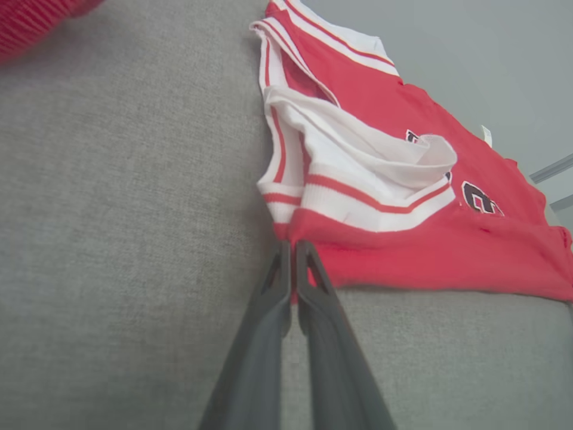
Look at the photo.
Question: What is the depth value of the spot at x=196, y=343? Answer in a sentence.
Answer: Seen from the camera, the spot at x=196, y=343 lies at a depth of 10.7cm.

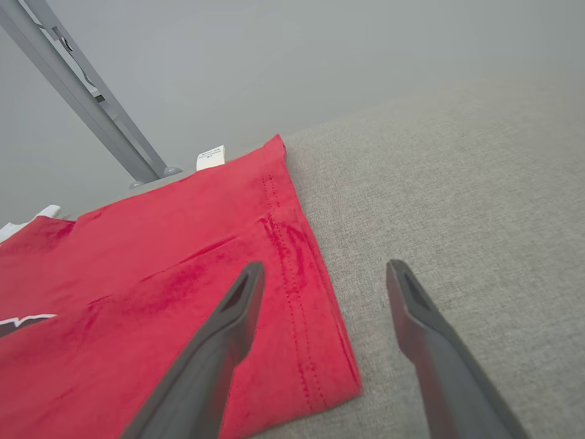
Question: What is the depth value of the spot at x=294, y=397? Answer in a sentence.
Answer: Seen from the camera, the spot at x=294, y=397 lies at a depth of 10.4cm.

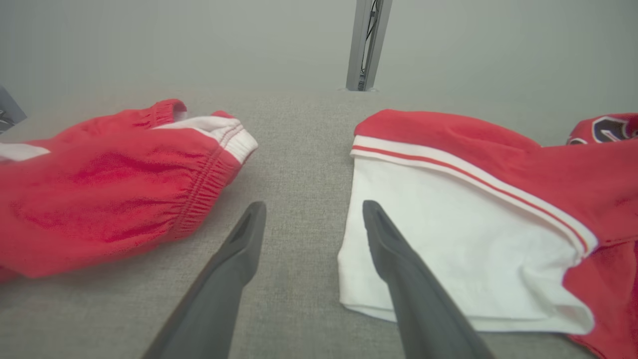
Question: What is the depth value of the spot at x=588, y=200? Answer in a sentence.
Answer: Seen from the camera, the spot at x=588, y=200 lies at a depth of 13.0cm.

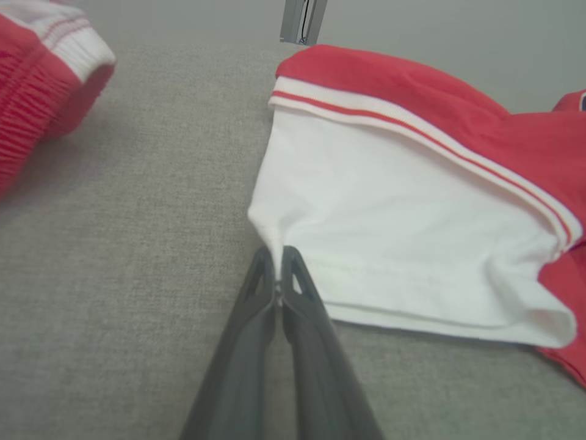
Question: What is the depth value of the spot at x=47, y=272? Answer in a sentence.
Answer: Seen from the camera, the spot at x=47, y=272 lies at a depth of 9.5cm.

